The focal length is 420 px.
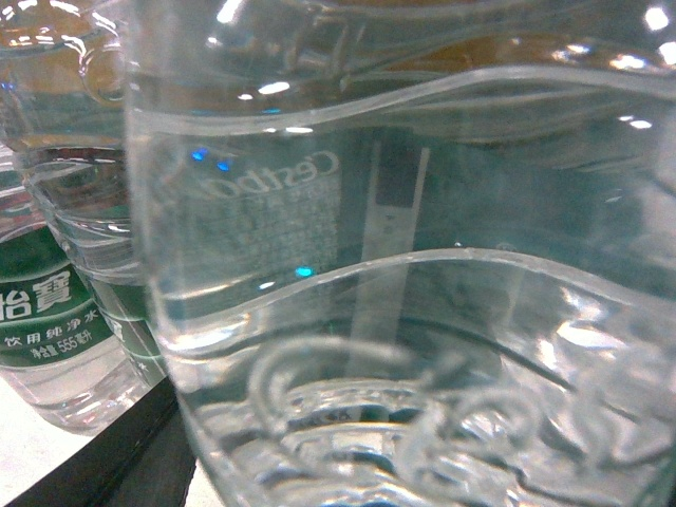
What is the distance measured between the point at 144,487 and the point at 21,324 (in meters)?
0.109

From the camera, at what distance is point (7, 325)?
0.139m

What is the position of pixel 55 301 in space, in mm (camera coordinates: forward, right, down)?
(142, -99, 12)

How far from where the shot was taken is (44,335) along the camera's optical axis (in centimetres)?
14.7

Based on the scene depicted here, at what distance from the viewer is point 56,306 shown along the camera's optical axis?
144mm

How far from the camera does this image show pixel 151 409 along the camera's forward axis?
3.03 inches

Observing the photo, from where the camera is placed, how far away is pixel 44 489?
0.060m

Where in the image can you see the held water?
(423, 318)

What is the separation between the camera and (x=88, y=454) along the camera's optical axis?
0.218ft

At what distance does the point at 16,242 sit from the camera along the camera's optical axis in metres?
0.126

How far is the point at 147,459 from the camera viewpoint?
0.068m

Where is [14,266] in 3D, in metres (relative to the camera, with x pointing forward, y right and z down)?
(0.128, -0.102, 0.000)
